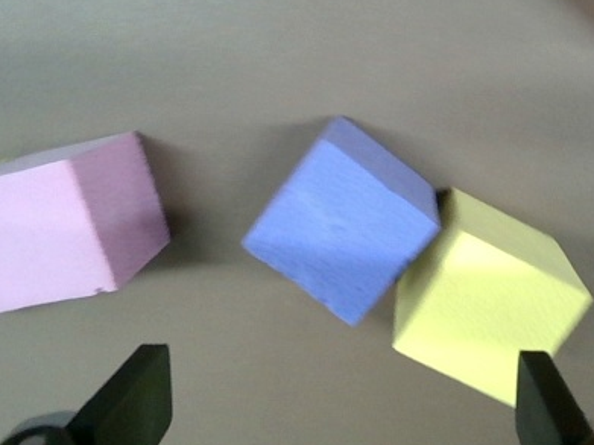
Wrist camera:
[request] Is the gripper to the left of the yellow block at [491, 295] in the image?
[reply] Yes
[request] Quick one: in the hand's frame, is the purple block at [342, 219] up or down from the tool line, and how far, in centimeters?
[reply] 3.0 centimeters up
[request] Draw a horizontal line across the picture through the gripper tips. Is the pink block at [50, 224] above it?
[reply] Yes
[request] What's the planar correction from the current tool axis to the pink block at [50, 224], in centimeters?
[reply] 12.7 centimeters to the left; 2.7 centimeters up
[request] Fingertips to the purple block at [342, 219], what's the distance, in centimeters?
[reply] Roughly 8.3 centimeters
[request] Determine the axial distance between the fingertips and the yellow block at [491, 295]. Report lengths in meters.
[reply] Roughly 0.076 meters
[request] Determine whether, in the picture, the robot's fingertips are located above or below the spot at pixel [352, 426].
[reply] Above
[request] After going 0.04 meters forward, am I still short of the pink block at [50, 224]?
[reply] Yes
